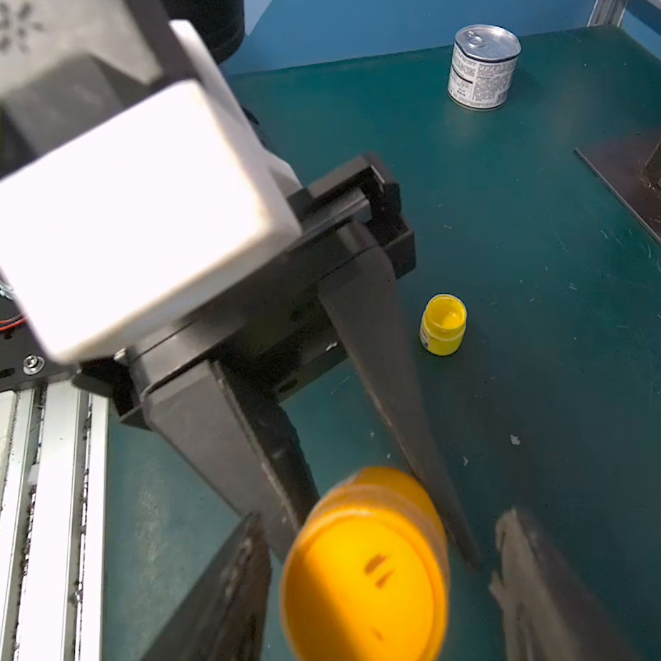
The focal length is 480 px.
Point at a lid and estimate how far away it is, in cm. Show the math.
Pixel: (361, 589)
Edges: (282, 582), (449, 585)
Apparent size = sqrt((449 - 282)^2 + (585 - 582)^2) = 167 px
True size: about 3.1 cm
Distance from the camera = focal length * true size / apparent size = 480 * 3.1 / 167 = 8.9 cm
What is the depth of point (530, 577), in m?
0.08
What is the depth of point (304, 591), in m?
0.09
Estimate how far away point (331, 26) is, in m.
0.62
